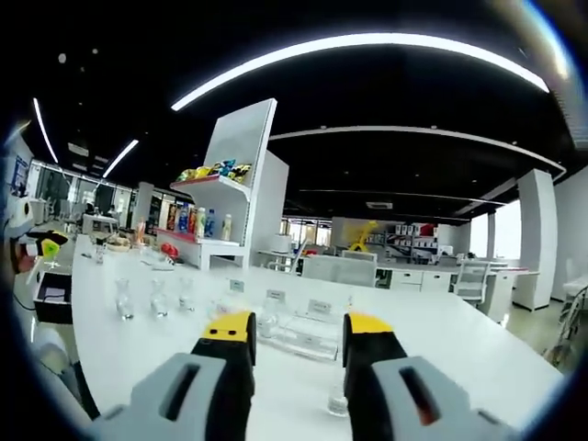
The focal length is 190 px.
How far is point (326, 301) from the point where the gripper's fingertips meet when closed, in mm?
289

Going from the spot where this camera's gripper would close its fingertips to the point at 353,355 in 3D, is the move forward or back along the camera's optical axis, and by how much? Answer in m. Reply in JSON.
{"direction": "back", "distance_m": 0.060}

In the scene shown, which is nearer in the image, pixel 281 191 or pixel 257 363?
pixel 257 363

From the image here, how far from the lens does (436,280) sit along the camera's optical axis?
1863mm

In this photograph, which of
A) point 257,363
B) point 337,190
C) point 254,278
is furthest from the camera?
point 337,190

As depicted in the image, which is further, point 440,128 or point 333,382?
point 440,128

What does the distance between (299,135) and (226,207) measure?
2333 millimetres

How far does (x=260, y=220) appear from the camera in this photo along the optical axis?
336.9 centimetres

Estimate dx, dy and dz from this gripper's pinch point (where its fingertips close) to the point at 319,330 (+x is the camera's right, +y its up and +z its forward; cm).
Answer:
(2.4, -16.7, 22.2)

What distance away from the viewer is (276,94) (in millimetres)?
2327

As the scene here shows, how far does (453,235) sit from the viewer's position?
16.615 feet

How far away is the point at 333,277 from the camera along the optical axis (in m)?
1.20

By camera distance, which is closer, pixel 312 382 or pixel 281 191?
pixel 312 382

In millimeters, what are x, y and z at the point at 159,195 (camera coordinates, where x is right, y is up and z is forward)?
(-6160, 1123, 6681)

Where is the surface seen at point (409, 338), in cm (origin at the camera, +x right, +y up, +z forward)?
(28.6, -31.3, 38.8)

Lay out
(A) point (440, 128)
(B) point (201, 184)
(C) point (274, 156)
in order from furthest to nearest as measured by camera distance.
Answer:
(C) point (274, 156), (A) point (440, 128), (B) point (201, 184)

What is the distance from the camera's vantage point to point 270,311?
39.2cm

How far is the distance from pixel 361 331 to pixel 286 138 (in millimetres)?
3763

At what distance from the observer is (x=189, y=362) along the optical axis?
41 mm

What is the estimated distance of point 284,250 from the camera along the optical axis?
2942mm

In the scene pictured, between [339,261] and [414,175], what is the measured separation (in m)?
3.63

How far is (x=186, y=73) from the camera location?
1.65 metres

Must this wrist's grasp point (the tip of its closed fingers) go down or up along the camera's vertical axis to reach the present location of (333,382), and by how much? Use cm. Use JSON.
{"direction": "down", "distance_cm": 21.5}

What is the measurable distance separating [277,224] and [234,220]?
8.418ft

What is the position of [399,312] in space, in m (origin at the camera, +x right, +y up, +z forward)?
(0.361, -0.341, 0.597)

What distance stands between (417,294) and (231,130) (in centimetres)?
184.1

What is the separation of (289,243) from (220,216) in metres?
1.75
